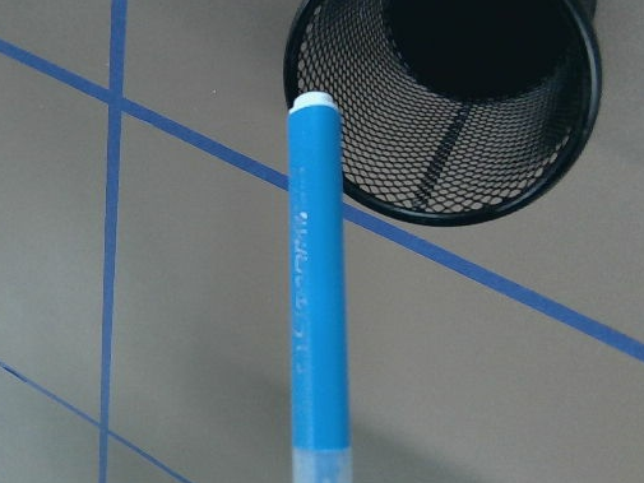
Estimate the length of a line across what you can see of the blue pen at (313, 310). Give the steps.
True size ~ 1.4 cm
Edges: (291, 311), (345, 309)
Size in the image = sqrt((345 - 291)**2 + (311 - 309)**2) = 54 px
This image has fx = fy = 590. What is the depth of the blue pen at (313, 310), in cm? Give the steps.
Depth = focal length * true size / size in the image = 590 * 1.4 / 54 = 15.3 cm
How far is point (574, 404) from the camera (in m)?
0.328
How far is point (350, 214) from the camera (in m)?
0.329
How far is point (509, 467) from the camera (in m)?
0.377
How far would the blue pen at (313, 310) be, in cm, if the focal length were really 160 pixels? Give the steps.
Depth = focal length * true size / size in the image = 160 * 1.4 / 54 = 4.1 cm
